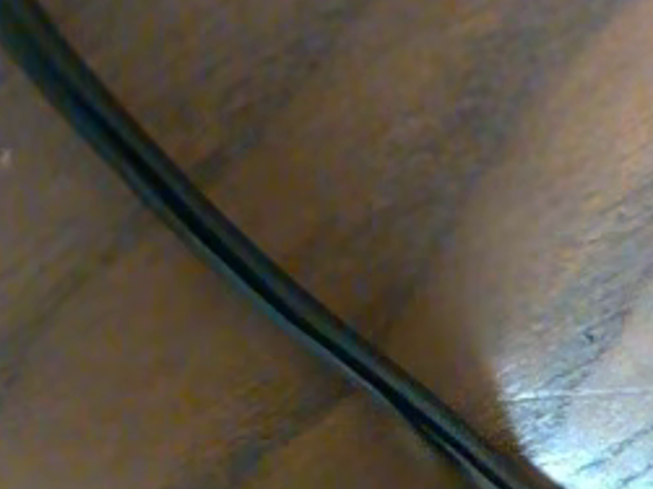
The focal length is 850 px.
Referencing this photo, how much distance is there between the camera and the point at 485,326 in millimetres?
87

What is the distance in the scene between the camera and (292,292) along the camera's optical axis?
0.281 ft

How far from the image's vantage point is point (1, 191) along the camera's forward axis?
0.278 ft

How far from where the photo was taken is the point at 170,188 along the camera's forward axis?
0.083 metres

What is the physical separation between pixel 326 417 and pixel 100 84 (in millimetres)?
39

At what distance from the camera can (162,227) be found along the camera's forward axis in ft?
0.279

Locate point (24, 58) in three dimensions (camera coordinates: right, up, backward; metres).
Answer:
(-0.026, 0.016, -0.082)

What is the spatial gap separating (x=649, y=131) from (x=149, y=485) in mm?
64

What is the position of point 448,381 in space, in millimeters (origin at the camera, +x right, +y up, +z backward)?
(13, -15, -88)

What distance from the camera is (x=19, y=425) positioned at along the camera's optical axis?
8.9 centimetres

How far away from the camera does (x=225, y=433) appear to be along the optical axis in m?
0.089

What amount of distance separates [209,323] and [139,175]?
16 millimetres

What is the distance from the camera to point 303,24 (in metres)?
0.082

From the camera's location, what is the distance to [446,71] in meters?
0.083

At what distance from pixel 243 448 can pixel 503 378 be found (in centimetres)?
2.9

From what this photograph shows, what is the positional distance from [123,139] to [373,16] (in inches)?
1.02

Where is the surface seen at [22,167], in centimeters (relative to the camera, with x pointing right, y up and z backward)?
(-2.8, 0.7, -8.4)

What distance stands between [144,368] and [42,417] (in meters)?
0.011
